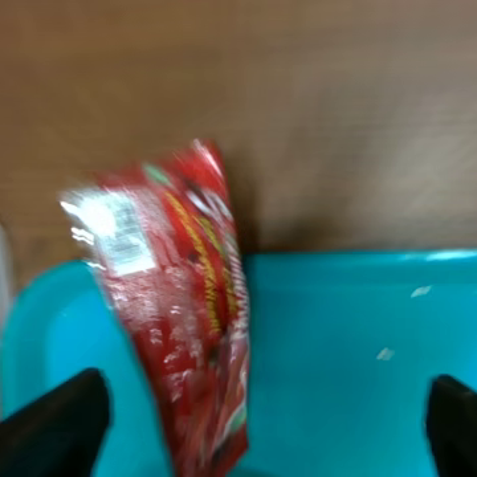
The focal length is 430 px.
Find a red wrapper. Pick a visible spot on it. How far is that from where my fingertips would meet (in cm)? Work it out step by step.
Where the fingertips would meet: at (264, 392), depth: about 9.5 cm
Red wrapper: at (154, 225), depth: about 16.4 cm
Forward = object depth - fingertip depth = 16.4 - 9.5 = 6.9 cm
Right of the fingertips: about -4.3 cm
Down from the fingertips: about -3.9 cm
Distance = sqrt(forward^2 + right^2 + down^2) = sqrt(6.9^2 + (-4.3)^2 + (-3.9)^2) = 9.0 cm
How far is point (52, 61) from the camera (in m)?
0.213
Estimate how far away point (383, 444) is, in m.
0.190
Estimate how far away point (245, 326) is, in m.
0.161
